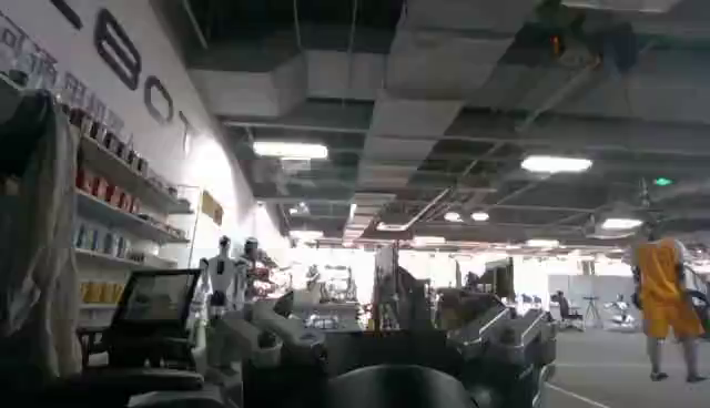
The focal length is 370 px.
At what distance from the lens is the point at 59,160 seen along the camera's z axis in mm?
356

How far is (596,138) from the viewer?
7.577ft

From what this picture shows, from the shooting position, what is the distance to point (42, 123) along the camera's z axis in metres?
0.35

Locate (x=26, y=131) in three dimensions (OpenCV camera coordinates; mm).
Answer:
(-320, -77, 349)

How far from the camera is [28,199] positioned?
13.34 inches

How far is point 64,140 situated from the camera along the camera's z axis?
362 mm

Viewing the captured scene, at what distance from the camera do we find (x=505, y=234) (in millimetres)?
3537

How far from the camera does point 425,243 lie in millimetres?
3516

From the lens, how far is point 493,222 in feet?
11.62

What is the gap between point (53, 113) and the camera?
354 millimetres
